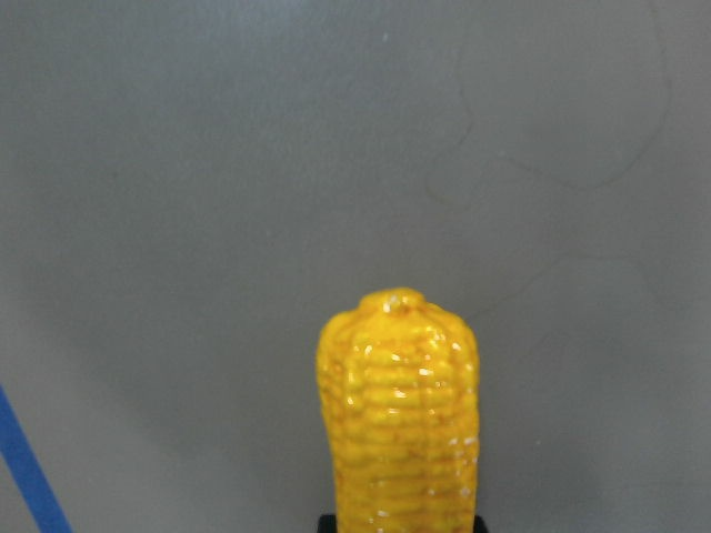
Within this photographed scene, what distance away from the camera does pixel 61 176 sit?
0.532 ft

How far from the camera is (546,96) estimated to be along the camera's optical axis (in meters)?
0.16

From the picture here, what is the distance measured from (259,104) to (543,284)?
106 millimetres

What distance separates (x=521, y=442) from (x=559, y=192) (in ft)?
0.27

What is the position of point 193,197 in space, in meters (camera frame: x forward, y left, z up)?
(0.162, 0.051, 0.021)

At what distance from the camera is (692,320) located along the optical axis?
16.5cm

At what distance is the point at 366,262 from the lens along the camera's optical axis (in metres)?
0.16

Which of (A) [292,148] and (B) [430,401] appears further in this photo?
(A) [292,148]

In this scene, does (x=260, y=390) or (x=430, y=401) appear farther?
(x=260, y=390)

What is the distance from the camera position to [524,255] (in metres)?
0.16

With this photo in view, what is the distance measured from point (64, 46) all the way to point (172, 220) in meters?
0.06

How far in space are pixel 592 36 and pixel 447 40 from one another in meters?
0.04

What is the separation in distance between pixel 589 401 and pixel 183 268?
13.9cm

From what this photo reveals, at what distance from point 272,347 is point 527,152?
102mm

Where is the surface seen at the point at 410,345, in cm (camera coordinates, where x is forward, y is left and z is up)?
(13.2, -1.4, -2.1)

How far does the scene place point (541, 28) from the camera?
157 millimetres

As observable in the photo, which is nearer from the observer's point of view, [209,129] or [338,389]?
[338,389]

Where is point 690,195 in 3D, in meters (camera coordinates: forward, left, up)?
(0.161, -0.106, 0.022)

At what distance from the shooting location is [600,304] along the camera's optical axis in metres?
0.17

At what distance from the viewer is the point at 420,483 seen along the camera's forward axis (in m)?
0.13

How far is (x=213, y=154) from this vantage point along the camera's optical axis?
0.528 ft
